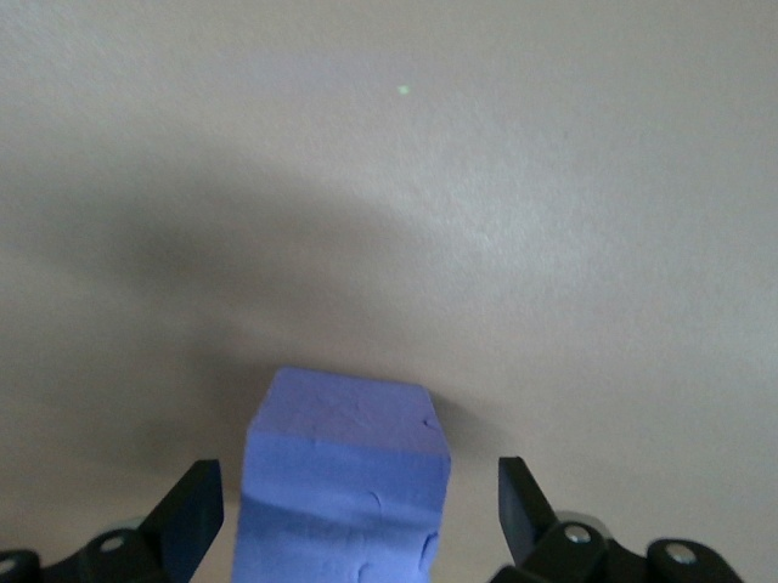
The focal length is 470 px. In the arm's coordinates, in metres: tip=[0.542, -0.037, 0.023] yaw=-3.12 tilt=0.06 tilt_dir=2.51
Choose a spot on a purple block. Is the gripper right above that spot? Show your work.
Purple block: pixel (347, 468)
Where the gripper would land: (360, 464)
Offset right in the image ≈ -0.003 m
Offset up in the image ≈ 0.015 m
Image right, in the arm's axes = (cos(yaw), sin(yaw)) = (cos(-3.12), sin(-3.12)) = (-1.000, -0.022)
Image up, in the arm's axes = (-sin(yaw), cos(yaw)) = (0.022, -1.000)
Move = offset right × image right + offset up × image up = -0.003 × (-1.000, -0.022) + 0.015 × (0.022, -1.000) = (0.003, -0.015) m
Goal = tip + move = (0.542, -0.037) + (0.003, -0.015) = (0.545, -0.052) m
Length of the move = √(0.003² + (-0.015)²) = 0.015 m
Lined up (within 0.02 m)? 0.015 < 0.02, so yes
